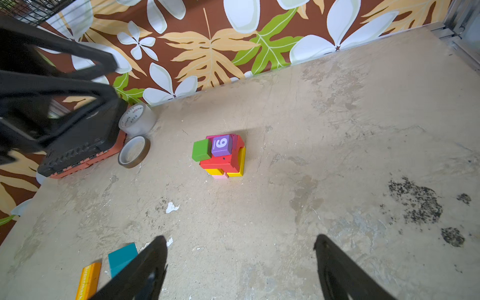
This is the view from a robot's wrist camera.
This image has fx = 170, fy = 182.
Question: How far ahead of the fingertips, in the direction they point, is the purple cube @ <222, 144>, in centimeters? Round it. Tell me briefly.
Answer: About 19 centimetres, forward only.

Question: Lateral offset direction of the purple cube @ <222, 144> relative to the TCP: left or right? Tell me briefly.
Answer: Should be left.

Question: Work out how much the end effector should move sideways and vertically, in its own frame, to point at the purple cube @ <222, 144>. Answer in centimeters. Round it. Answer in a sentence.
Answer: Move the gripper 2 centimetres left and 3 centimetres down.

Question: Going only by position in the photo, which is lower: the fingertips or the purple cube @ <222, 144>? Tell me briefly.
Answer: In the photo, the fingertips appear lower than the purple cube @ <222, 144>.

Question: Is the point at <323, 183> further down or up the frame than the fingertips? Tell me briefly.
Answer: The point at <323, 183> is further up in the frame.

